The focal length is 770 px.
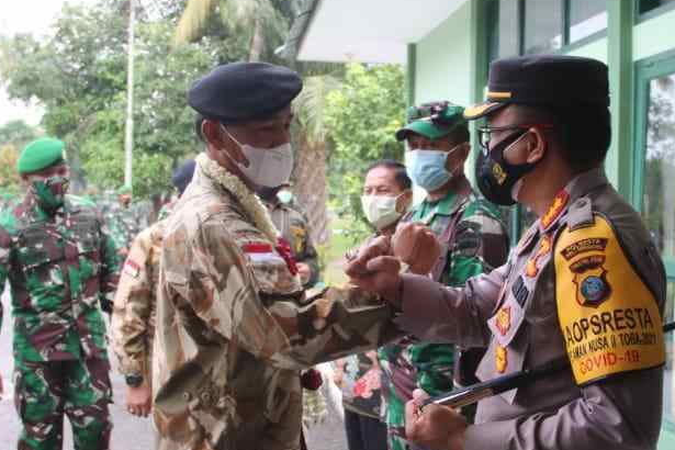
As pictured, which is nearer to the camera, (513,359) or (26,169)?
(513,359)

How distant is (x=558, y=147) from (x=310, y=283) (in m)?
2.85

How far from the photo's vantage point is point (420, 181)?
11.1 ft

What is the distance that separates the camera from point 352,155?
12.3m

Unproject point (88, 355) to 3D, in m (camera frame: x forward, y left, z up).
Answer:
(4.43, 1.36, -0.72)

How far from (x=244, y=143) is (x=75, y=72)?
23525mm

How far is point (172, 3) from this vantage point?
2714 centimetres

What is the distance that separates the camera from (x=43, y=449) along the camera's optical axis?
4.25 metres

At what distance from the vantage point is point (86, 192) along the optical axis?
25.7m

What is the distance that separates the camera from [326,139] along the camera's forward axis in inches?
735

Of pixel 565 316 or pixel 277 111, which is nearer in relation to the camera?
pixel 565 316

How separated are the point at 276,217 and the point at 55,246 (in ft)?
4.24

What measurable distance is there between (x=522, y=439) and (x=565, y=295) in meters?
0.30

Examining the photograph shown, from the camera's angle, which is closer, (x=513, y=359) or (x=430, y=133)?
(x=513, y=359)

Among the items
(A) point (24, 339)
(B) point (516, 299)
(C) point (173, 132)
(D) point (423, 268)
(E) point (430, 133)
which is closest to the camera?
(B) point (516, 299)

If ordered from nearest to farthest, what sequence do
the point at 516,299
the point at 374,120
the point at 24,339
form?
the point at 516,299
the point at 24,339
the point at 374,120

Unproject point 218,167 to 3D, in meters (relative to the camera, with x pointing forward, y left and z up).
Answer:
(2.27, 0.34, 0.17)

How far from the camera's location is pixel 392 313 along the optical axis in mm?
2068

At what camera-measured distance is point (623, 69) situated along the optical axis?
16.1ft

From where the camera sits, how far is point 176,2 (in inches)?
1067

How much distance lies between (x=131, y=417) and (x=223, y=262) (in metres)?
5.27

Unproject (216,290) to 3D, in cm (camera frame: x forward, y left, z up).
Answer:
(198, 30, -16)

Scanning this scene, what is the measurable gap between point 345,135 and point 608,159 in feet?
24.6
